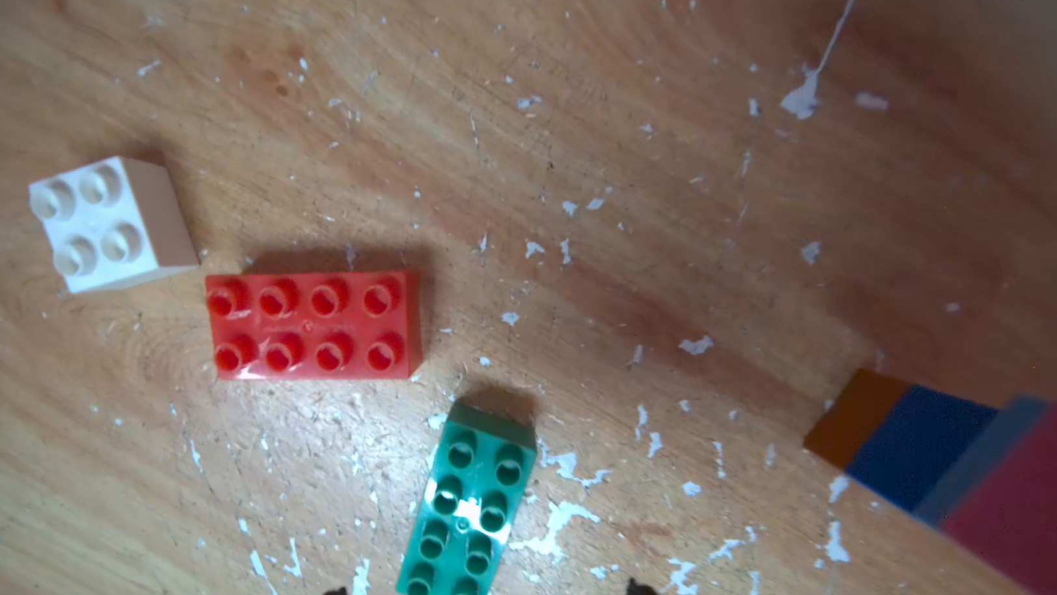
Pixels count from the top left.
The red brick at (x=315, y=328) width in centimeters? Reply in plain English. 3.1 centimetres
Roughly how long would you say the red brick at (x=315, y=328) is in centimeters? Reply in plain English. 6.5 centimetres end to end.
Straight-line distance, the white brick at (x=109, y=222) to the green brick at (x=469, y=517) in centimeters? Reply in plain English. Approximately 14.1 centimetres.
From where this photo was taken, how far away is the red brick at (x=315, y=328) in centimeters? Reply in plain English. It's about 13.7 centimetres away.
